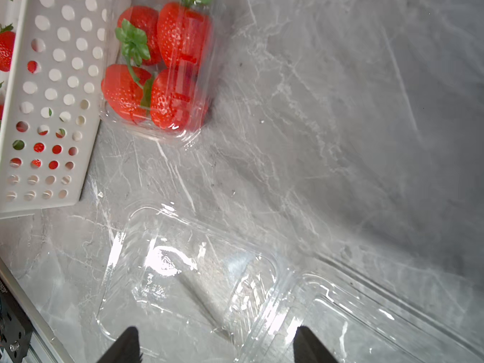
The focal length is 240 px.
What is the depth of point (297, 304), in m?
0.17
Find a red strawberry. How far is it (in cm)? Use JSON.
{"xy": [184, 27], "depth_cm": 15.2}
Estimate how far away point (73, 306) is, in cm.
28.8
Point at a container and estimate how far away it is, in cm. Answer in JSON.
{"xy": [156, 100], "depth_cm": 16.5}
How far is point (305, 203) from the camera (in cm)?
16.0
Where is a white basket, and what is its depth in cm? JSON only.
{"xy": [57, 24], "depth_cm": 18.1}
